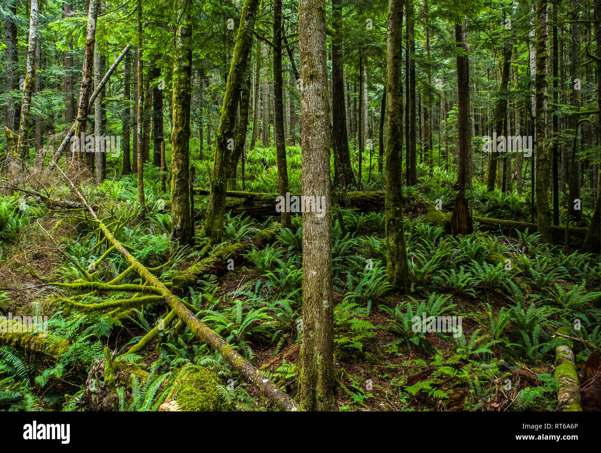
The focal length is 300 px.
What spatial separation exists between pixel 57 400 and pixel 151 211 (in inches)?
267

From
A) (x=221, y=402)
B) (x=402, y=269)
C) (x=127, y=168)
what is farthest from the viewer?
(x=127, y=168)

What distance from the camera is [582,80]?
14711 millimetres

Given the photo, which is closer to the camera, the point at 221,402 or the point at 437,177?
the point at 221,402

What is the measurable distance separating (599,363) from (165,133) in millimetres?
24622

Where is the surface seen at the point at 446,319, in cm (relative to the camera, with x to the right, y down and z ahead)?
(250, 159, 517)

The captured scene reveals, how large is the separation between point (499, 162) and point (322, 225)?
2276cm

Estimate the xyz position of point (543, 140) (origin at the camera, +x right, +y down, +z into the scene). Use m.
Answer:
(6.66, -2.35, 8.27)

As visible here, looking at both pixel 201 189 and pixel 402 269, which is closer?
pixel 402 269

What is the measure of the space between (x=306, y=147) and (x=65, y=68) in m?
20.4

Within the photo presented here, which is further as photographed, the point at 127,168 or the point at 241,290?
the point at 127,168

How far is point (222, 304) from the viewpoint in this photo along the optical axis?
5.74 m

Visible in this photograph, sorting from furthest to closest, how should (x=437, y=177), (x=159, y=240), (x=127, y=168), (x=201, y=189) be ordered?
(x=127, y=168)
(x=437, y=177)
(x=201, y=189)
(x=159, y=240)

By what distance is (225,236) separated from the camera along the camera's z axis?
25.6 feet

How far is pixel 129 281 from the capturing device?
587cm

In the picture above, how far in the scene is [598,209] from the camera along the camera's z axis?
786 cm

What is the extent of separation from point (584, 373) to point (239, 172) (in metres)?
13.5

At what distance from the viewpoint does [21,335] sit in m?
3.83

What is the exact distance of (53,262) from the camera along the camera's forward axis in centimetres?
626

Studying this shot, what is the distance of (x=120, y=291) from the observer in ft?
17.0

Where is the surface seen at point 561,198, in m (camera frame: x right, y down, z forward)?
(12.72, -1.38, 14.68)

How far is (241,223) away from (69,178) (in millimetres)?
4378

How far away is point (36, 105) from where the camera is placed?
579 inches
